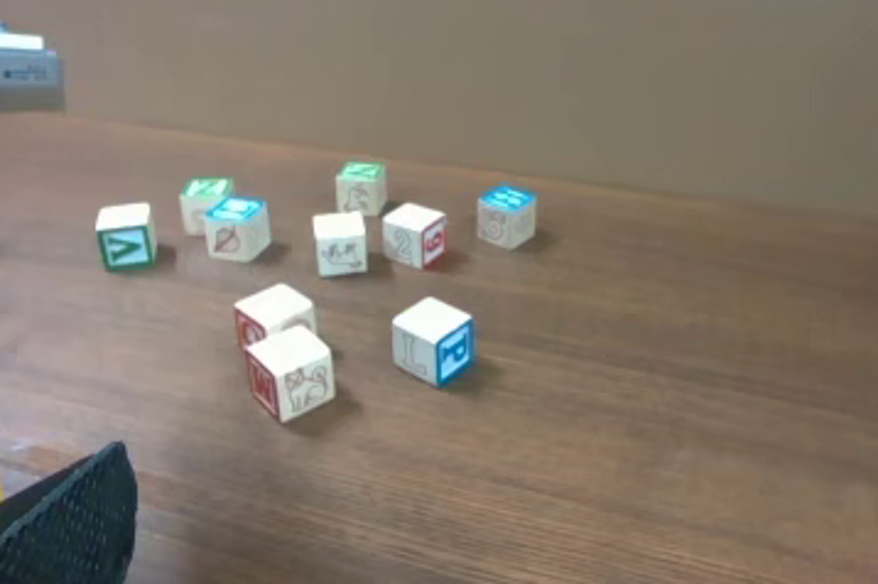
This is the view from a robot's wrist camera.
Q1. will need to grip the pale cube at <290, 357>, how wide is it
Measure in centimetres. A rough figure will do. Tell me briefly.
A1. Probably around 4 cm.

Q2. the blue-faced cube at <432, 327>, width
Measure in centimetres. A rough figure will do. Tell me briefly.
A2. Something like 5 cm.

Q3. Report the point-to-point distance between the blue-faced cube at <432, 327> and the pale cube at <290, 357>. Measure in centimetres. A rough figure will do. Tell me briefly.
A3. About 7 cm, straight-line.

